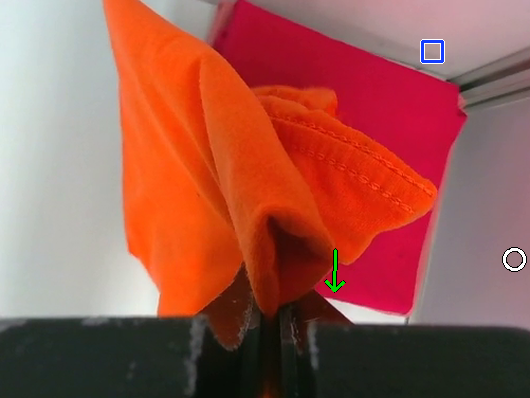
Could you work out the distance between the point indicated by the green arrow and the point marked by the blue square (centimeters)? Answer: The actual distance between the point indicated by the green arrow and the point marked by the blue square is close to 23.6cm.
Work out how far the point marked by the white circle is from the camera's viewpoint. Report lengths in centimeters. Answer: The point marked by the white circle has a depth from the camera of 34.8cm.
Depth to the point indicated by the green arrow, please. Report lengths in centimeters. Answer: The distance between the lens and the point indicated by the green arrow is 35.9cm.
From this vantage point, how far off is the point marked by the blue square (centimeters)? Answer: From the lens, the point marked by the blue square is about 37.6cm away.
